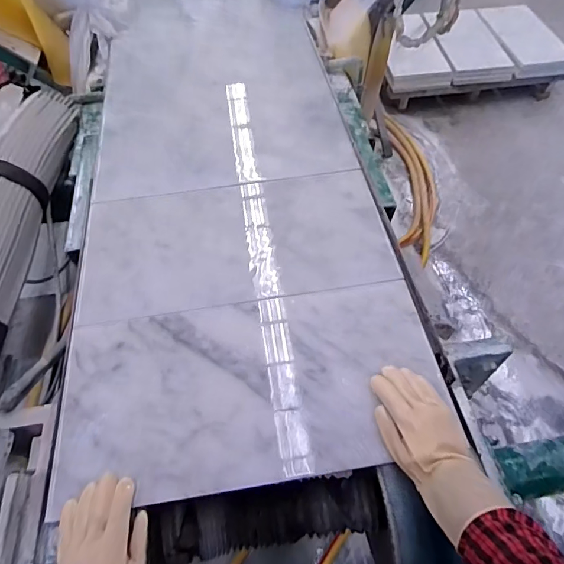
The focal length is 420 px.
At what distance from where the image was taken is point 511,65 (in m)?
2.198

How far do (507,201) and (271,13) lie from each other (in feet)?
4.515

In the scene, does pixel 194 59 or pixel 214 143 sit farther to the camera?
pixel 194 59

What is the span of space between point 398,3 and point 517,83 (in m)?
1.425

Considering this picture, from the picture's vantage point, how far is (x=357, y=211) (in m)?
0.885

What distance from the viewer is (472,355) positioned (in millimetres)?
743

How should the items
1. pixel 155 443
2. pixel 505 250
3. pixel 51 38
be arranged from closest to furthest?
pixel 155 443, pixel 51 38, pixel 505 250

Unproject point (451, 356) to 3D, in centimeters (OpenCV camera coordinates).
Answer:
(29.8, 13.0, 74.2)

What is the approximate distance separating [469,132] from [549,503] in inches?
69.37

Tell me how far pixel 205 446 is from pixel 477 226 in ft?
5.608

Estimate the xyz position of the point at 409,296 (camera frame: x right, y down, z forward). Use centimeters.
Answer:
(23.1, 2.6, 76.8)

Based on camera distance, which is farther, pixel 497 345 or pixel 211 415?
pixel 497 345

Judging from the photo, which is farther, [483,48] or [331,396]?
[483,48]

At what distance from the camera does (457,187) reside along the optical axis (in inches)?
80.20

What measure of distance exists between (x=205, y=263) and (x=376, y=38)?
981 millimetres

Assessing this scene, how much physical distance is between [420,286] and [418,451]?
2.701 feet

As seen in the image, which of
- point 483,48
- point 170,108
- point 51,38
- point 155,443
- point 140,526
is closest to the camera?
point 140,526

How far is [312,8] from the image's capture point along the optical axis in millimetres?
1381

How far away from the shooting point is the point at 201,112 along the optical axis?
3.624 feet

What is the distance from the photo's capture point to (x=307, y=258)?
82.4 cm

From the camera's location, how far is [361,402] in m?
0.652

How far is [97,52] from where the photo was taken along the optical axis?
52.50 inches

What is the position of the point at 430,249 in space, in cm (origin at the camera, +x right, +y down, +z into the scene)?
(62.6, -13.6, 178.5)
